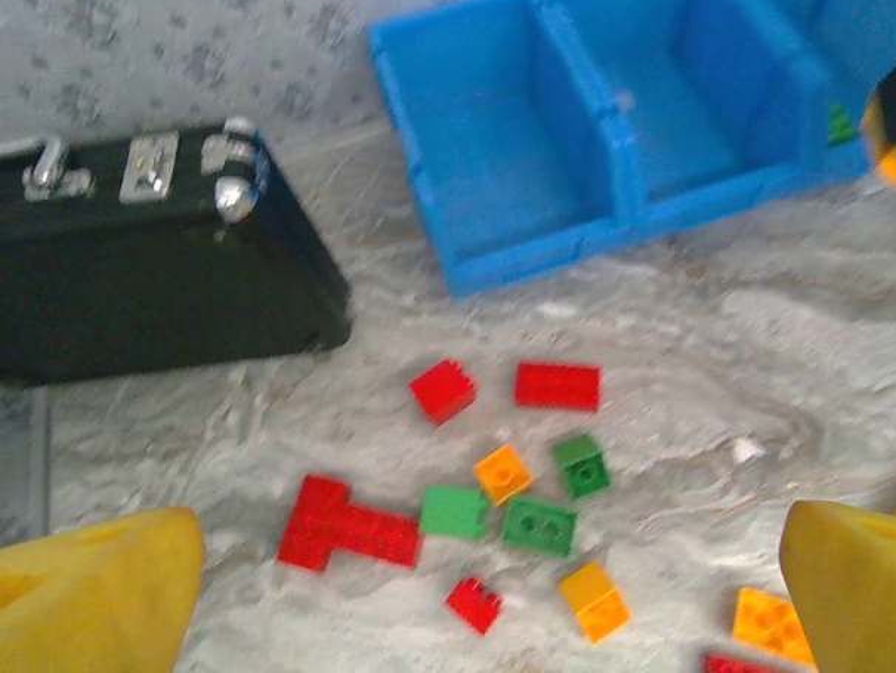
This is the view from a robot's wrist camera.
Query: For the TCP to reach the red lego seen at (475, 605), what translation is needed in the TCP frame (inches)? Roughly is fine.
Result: Left 0 inches; down 10 inches; forward 7 inches
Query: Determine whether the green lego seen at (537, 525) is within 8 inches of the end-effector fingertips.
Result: Nope
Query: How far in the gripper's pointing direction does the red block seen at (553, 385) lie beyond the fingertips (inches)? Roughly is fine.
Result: 12 inches
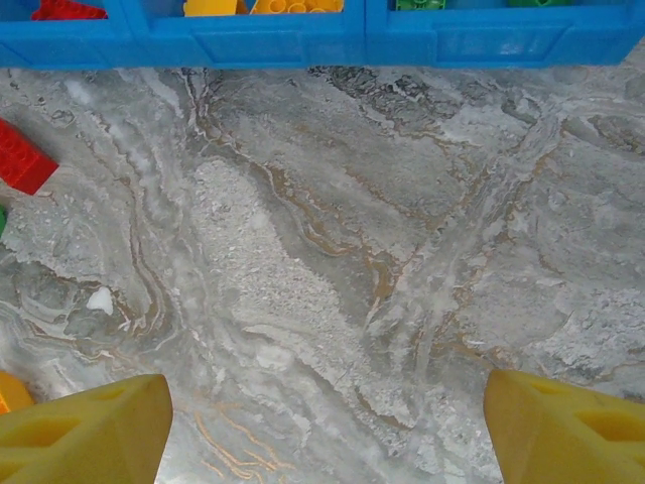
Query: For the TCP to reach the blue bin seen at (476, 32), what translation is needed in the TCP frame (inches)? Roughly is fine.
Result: Right 3 inches; up 3 inches; forward 7 inches
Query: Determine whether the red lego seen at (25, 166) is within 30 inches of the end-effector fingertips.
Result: Yep
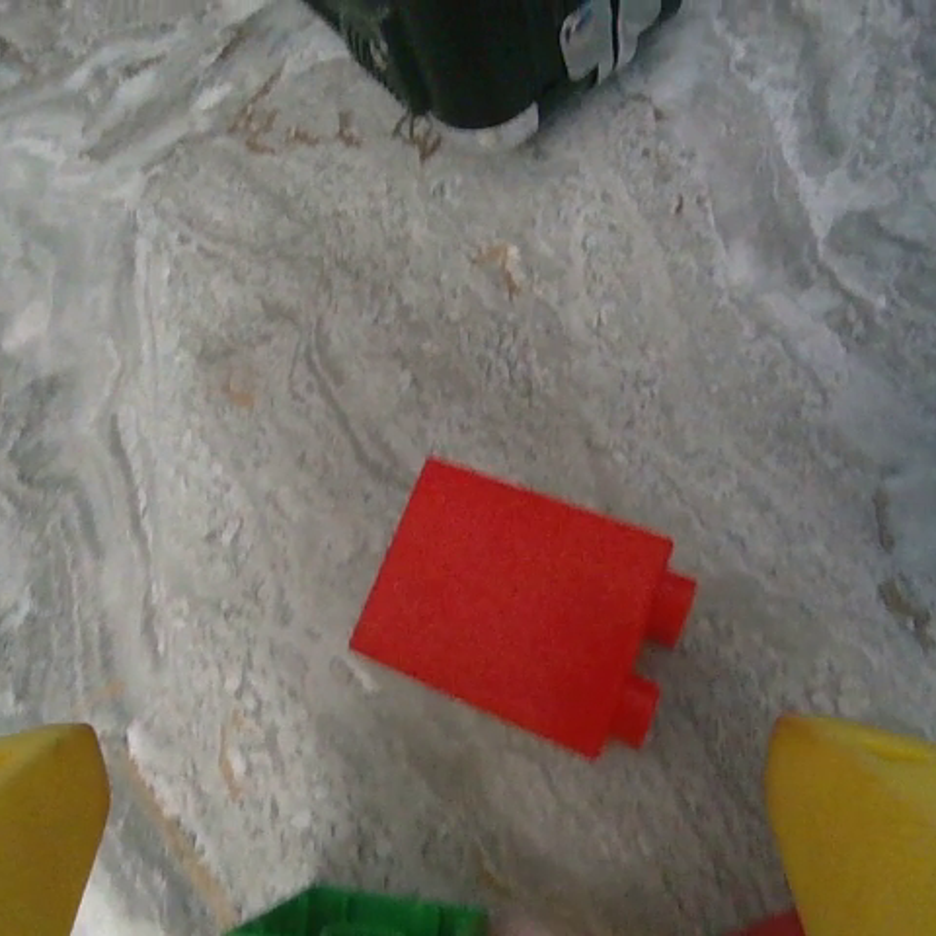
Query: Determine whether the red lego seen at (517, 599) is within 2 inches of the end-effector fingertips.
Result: Yep
